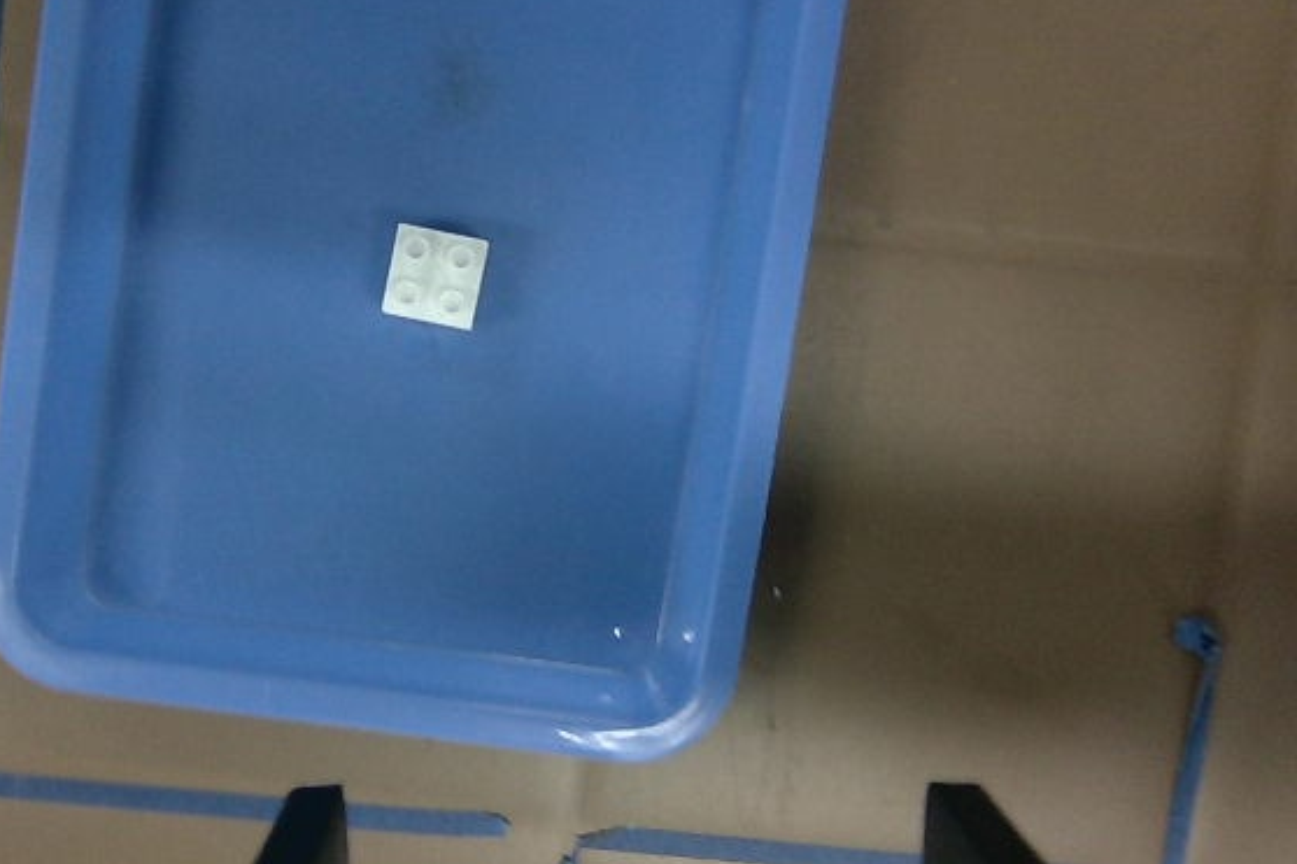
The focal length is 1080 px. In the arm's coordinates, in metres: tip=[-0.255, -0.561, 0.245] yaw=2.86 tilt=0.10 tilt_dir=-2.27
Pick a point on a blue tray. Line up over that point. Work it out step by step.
Blue tray: pixel (280, 499)
Where the gripper would land: (571, 560)
Gap right in the picture ≈ -0.108 m
Gap up in the picture ≈ 0.026 m
Picture right, in the arm's axes = (cos(yaw), sin(yaw)) = (cos(2.86), sin(2.86)) = (-0.961, 0.278)
Picture up, in the arm's axes = (-sin(yaw), cos(yaw)) = (-0.278, -0.961)
Move = gap right * picture right + gap up * picture up = -0.108 * (-0.961, 0.278) + 0.026 * (-0.278, -0.961) = (0.097, -0.055) m
Goal = tip + move = (-0.255, -0.561) + (0.097, -0.055) = (-0.158, -0.616) m
Distance to move = sqrt(0.097^2 + (-0.055)^2) = 0.112 m
Lined up to begin with (within 0.02 m)? 0.112 >= 0.02, so no
